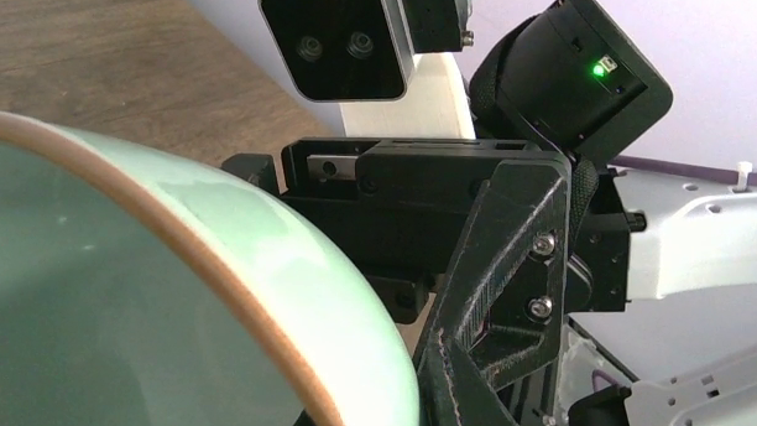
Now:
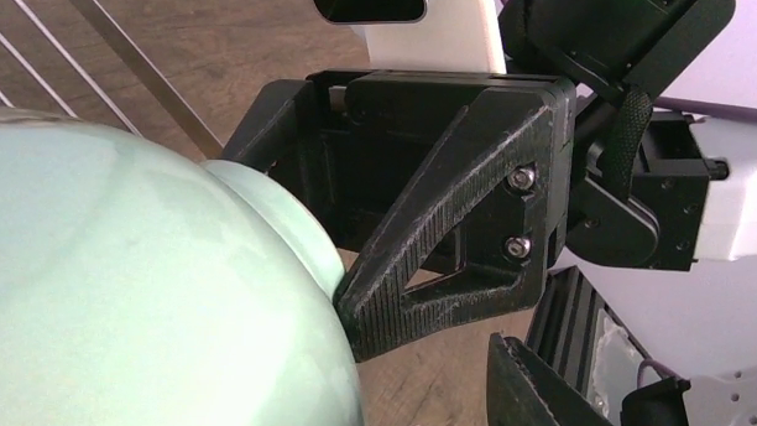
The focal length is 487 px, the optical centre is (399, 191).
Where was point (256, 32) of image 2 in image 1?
[189, 112]
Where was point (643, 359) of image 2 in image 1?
[614, 368]
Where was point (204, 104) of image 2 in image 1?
hidden
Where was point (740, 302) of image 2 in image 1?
[693, 299]
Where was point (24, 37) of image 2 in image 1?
out of view
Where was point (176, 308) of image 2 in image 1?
moved
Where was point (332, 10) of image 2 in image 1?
moved
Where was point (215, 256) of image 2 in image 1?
on the gripper
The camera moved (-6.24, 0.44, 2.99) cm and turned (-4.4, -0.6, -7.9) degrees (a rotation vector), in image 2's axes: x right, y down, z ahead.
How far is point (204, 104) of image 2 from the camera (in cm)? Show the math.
In image 1: hidden, so can't triangulate
Estimated depth ≈ 39.8 cm
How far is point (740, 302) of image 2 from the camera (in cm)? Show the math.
In image 1: (693, 299)
Lens distortion: small
With the camera's turn undone = (693, 299) rotated by (4.4, 0.6, 7.9) degrees = (680, 300)
Disparity in x = 680 - 740 = -60 px
Pixels from centre = 680 - 399 = 281 px
Depth = (focal length × move right - pixels from centre × move ahead) / disparity = (487 × (-6.24) - 281 × 2.99) / (-60) = (-3038.88 - 840.19) / (-60) = -3879.07 / (-60) = 64.7 cm
